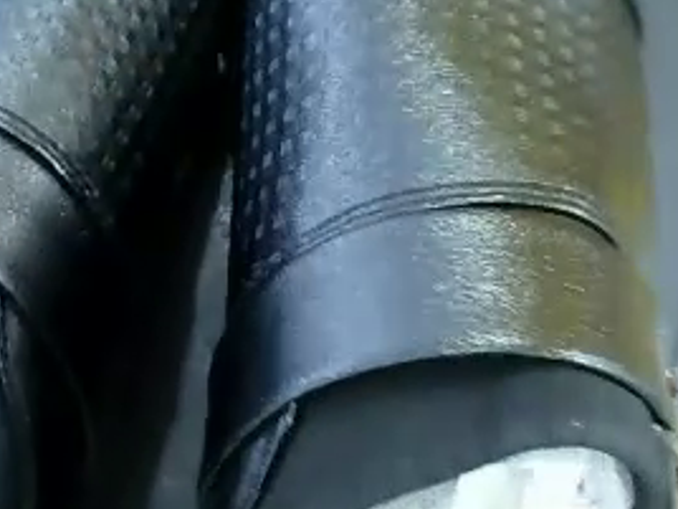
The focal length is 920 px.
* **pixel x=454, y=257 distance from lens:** 11.4 cm.
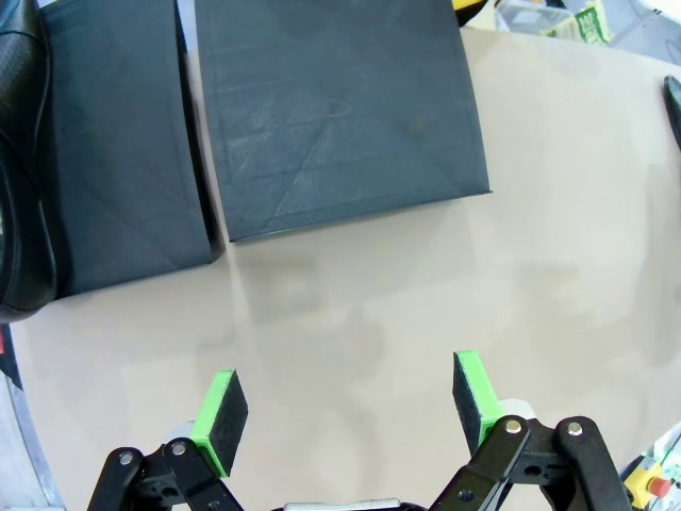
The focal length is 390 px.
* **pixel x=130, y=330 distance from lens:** 30.7 cm.
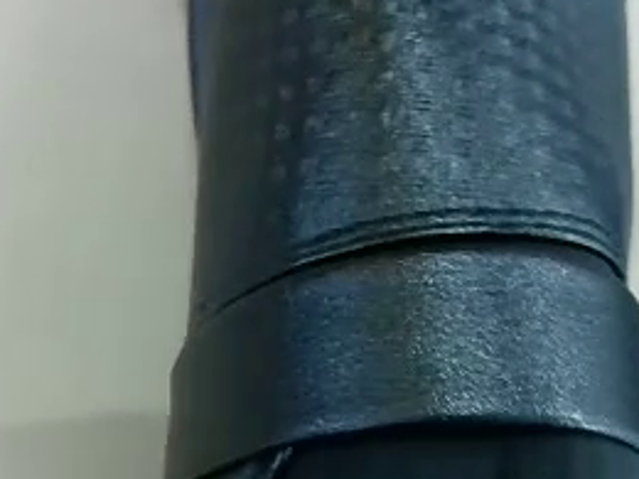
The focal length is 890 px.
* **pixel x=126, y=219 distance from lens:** 18.0 cm.
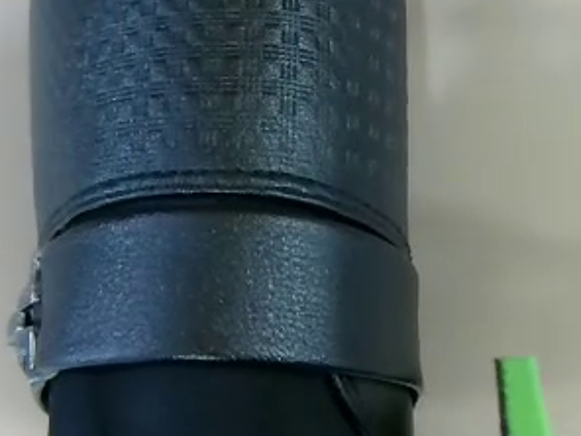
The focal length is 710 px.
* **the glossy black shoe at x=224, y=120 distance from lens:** 10.8 cm.
